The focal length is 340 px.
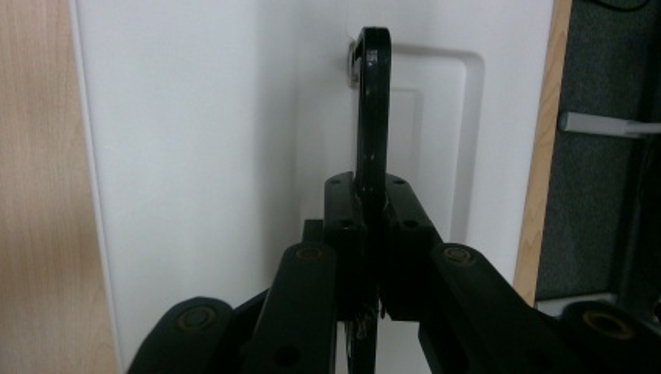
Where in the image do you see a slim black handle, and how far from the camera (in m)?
(373, 100), 0.086 m

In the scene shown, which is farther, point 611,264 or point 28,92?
point 611,264

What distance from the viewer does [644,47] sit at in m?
1.314

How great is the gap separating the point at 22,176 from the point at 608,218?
1.830 meters

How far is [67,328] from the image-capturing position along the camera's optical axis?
255 millimetres

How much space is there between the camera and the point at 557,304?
4.412 feet

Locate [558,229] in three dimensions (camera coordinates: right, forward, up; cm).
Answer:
(89.9, 132.2, -17.1)

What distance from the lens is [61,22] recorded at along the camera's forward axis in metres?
0.224

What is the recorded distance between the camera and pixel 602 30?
48.23 inches

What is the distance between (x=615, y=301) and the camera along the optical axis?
1.467m

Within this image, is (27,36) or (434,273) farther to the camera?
(27,36)

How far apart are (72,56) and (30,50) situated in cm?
2.2

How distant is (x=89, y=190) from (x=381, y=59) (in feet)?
0.823

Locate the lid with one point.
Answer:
[203,156]

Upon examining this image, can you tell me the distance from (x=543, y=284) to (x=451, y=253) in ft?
5.120

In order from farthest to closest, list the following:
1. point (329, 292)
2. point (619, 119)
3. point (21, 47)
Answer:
point (619, 119), point (21, 47), point (329, 292)

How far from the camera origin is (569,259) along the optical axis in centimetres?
137.4

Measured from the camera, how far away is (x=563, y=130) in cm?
120.8

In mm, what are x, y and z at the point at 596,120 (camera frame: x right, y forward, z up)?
(990, 1250, 245)
